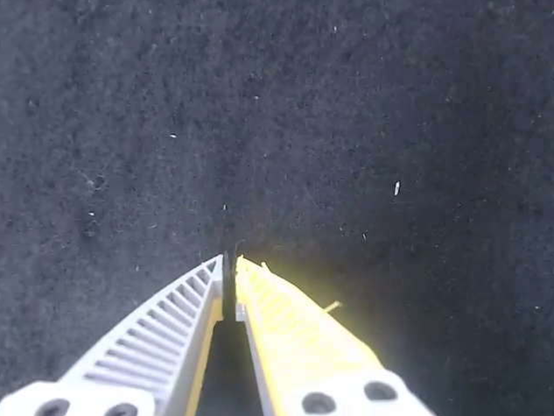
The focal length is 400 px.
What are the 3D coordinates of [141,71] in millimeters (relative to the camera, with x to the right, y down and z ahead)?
(-46, -46, 134)

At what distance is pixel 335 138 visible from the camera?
136 millimetres

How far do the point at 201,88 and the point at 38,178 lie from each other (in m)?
0.062

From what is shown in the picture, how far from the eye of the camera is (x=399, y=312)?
0.136 metres

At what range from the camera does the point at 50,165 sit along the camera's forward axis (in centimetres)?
13.3

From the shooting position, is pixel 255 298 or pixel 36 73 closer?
pixel 255 298

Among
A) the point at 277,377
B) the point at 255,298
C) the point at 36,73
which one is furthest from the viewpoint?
the point at 36,73

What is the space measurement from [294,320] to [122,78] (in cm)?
9.8

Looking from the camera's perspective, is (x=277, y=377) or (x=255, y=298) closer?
(x=277, y=377)

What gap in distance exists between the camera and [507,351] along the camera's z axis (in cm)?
13.7

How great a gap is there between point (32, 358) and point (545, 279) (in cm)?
17.5

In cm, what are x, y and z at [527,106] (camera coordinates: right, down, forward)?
(8.6, -3.5, 13.9)

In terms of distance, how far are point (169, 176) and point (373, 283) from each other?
0.256ft

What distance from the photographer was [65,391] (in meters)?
0.071

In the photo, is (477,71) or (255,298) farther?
(477,71)

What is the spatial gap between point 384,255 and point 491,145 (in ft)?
0.171

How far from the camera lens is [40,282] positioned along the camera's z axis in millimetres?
132

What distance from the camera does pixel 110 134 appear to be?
134 millimetres

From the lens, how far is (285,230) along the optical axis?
0.136 metres

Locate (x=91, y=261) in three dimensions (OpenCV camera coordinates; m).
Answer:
(-0.062, 0.018, 0.133)

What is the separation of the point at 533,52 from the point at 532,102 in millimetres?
17

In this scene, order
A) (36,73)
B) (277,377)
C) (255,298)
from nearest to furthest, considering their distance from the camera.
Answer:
(277,377) → (255,298) → (36,73)

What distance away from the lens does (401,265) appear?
0.136 m
